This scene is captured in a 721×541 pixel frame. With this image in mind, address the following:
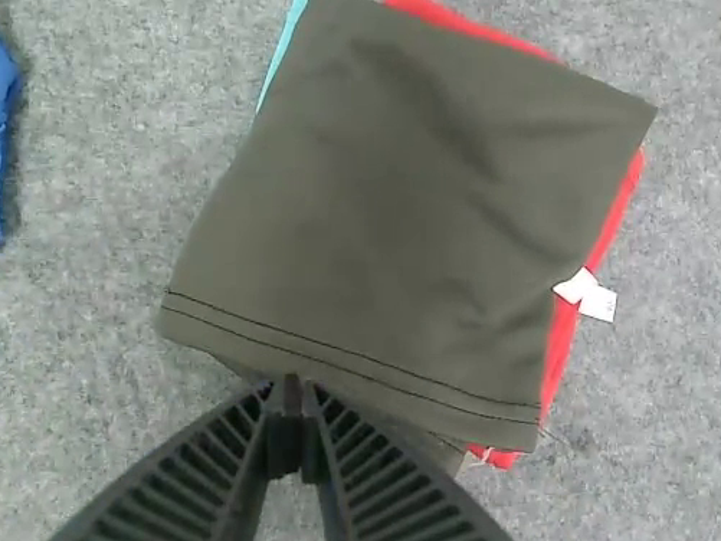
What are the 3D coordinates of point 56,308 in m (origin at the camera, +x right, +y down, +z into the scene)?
(-0.137, 0.017, 0.289)

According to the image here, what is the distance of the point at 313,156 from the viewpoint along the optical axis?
27.4 cm

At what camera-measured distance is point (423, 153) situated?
0.275 metres

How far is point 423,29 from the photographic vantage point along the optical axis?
0.286 m

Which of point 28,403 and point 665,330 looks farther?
point 665,330

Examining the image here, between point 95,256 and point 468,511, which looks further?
point 95,256

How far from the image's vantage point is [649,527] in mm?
326

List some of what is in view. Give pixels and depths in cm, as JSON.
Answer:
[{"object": "red shirt", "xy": [560, 341], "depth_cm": 27.6}]

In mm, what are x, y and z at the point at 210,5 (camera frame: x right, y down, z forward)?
(-76, -134, 331)

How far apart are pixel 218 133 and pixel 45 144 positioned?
0.079 meters

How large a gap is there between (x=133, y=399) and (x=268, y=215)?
0.105m

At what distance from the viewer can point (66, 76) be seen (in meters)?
0.309

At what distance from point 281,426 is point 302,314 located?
0.443ft

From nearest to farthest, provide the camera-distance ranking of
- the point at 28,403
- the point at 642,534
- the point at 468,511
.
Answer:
the point at 468,511
the point at 28,403
the point at 642,534

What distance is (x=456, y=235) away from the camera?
0.876 ft

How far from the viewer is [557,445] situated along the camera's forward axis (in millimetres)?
327

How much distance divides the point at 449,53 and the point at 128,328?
187 mm

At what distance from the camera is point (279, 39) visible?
0.336 m
